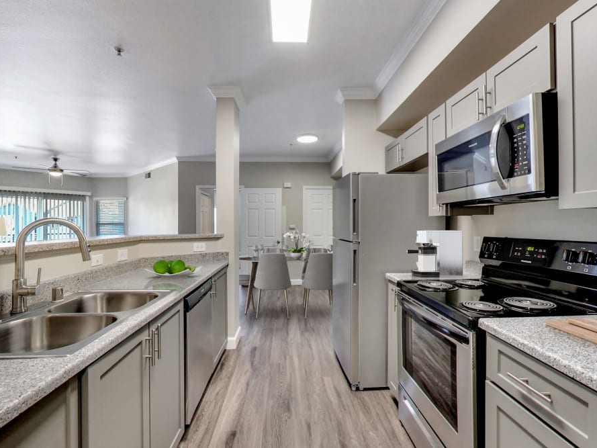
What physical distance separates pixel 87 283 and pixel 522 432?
2.12 m

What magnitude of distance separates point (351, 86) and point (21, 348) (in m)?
3.02

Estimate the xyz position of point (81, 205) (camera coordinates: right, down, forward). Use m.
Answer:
(-5.63, -0.49, 8.23)

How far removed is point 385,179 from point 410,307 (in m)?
0.96

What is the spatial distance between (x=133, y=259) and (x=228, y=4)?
198 cm

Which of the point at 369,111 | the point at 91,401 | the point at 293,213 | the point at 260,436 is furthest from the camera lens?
the point at 293,213

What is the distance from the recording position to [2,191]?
22.6ft

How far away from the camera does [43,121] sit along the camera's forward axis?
4.21 m

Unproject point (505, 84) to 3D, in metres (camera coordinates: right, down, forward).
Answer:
(0.95, -0.64, 1.44)

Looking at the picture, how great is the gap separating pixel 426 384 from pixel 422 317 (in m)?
0.34

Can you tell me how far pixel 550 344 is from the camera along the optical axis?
91cm

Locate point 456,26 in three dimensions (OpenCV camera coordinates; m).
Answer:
(0.85, -1.05, 1.67)

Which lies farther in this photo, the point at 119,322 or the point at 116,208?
the point at 116,208

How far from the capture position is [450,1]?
1743mm

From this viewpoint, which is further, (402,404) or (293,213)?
(293,213)

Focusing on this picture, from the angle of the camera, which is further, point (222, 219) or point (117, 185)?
point (117, 185)

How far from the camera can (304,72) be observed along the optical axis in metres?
2.81

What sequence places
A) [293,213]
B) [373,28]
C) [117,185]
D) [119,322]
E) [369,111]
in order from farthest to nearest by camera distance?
[117,185] > [293,213] > [369,111] > [373,28] > [119,322]

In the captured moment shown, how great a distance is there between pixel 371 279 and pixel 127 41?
8.32ft

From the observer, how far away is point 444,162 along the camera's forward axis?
1.94 m

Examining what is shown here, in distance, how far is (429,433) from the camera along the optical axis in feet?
5.04

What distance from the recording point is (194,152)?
20.1ft

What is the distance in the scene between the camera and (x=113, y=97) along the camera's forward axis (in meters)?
3.45
